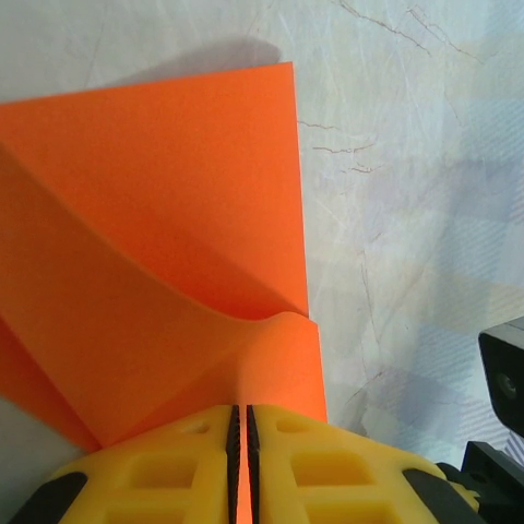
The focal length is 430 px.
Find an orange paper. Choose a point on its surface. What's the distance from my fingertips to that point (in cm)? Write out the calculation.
Where the fingertips would meet: at (242, 425), depth ≈ 9.3 cm
Orange paper: at (115, 228), depth ≈ 6.4 cm
Ahead = object depth - fingertip depth = 6.4 - 9.3 = -2.9 cm
Right of the fingertips ≈ -1.9 cm
Down from the fingertips ≈ -4.0 cm
Straight-line distance = sqrt(ahead^2 + right^2 + down^2) = sqrt((-2.9)^2 + (-1.9)^2 + (-4.0)^2) = 5.3 cm
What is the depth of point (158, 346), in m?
0.07
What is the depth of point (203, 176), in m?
0.07
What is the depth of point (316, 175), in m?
0.10
